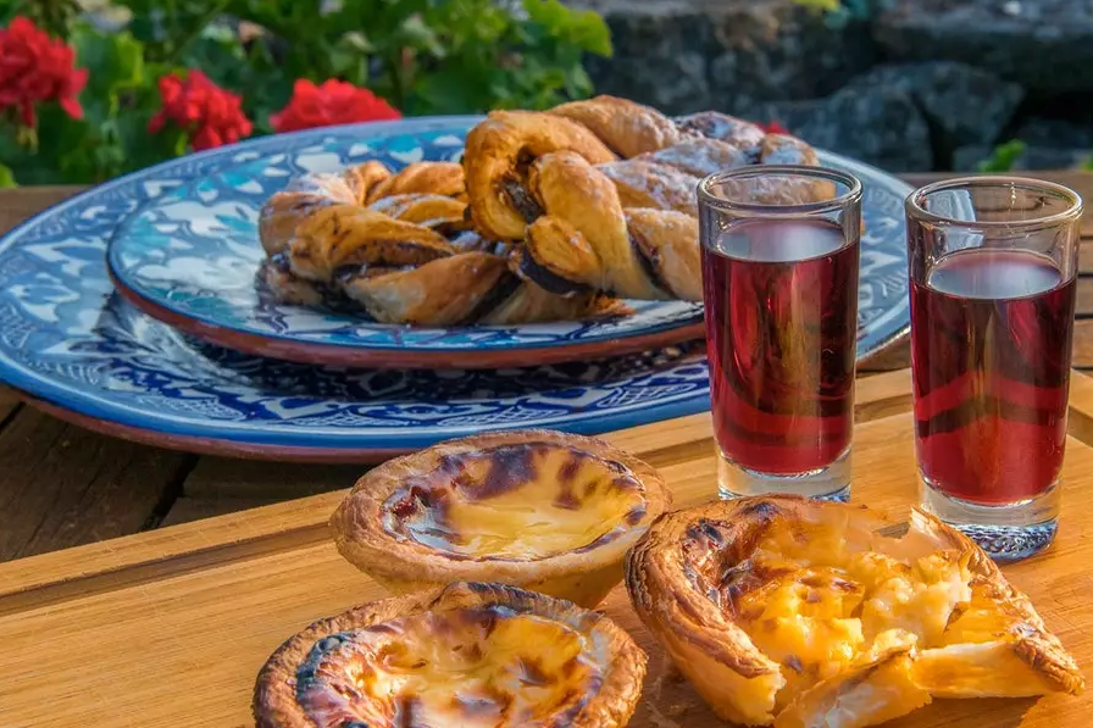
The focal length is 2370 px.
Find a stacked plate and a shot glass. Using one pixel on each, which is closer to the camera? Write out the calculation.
Stacked plate: pixel (311, 376), depth ≈ 72.6 cm
Shot glass: pixel (993, 351), depth ≈ 59.9 cm
Comparison: 59.9 < 72.6
Closer: shot glass
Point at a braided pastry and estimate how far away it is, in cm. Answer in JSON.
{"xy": [400, 251], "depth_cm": 74.4}
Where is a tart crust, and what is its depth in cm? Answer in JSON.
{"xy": [892, 666], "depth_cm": 54.3}
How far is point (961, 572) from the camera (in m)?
0.575
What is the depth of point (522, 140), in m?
0.753
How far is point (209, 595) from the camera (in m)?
0.606
